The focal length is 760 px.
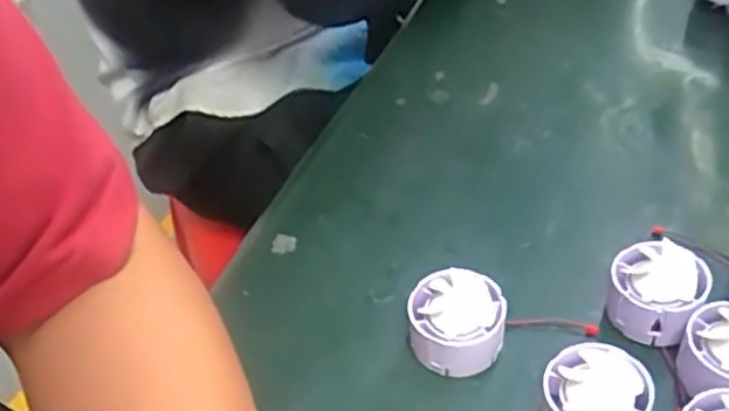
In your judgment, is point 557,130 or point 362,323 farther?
point 557,130

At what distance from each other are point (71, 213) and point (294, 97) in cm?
39.4

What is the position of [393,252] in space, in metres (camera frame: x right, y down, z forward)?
(0.017, 0.026, 0.421)

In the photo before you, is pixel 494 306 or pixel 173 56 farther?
pixel 173 56

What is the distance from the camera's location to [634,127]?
18.93 inches

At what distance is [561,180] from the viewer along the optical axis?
0.45m

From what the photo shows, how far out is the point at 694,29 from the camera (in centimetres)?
55.6

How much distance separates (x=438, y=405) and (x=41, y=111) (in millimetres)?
208

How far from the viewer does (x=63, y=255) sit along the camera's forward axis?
30.4 centimetres

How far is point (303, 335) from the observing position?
39.0 centimetres

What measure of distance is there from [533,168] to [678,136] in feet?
0.33

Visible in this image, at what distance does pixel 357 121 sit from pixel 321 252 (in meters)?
0.11

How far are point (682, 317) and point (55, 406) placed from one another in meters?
0.28

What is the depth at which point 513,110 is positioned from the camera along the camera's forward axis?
0.50 meters

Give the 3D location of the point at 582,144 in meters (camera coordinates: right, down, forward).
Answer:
(0.137, -0.038, 0.471)

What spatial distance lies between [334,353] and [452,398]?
6.7 cm

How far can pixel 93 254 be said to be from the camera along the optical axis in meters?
0.31

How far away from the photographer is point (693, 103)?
0.49 metres

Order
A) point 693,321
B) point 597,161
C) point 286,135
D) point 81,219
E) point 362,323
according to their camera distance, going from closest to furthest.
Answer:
point 81,219, point 693,321, point 362,323, point 597,161, point 286,135

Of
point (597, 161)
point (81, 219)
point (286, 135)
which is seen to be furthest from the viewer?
point (286, 135)

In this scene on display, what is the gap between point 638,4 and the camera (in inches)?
23.61

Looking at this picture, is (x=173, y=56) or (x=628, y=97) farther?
(x=173, y=56)

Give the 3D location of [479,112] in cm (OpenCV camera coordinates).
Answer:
(7.6, -6.0, 50.1)
